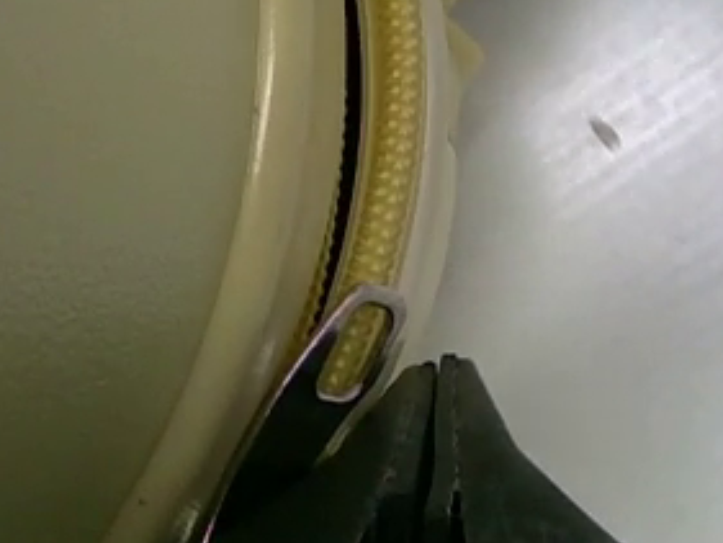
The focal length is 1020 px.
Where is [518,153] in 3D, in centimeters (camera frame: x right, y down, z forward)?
(3.3, -2.5, 21.4)

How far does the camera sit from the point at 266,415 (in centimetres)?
11.7

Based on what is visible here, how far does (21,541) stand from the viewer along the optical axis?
96mm

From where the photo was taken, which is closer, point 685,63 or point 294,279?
point 294,279

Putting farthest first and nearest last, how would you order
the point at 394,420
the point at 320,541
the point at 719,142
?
the point at 719,142 → the point at 394,420 → the point at 320,541

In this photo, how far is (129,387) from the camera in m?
0.104

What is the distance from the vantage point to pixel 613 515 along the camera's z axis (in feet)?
0.687

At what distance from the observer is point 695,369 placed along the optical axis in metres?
0.204

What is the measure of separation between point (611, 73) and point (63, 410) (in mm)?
147

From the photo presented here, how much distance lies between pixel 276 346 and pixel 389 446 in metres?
0.019

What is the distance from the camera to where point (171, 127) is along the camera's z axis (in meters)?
0.107

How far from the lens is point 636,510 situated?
20.8 cm

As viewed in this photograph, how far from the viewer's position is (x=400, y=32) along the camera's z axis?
0.130 meters

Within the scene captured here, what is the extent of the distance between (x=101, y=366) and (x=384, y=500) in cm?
3.0

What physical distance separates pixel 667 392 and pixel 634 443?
13 mm

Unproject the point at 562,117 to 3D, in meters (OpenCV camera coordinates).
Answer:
(0.042, -0.033, 0.211)

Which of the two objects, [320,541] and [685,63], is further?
[685,63]

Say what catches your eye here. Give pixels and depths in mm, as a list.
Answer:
- yellow zipper (379,65): 130 mm
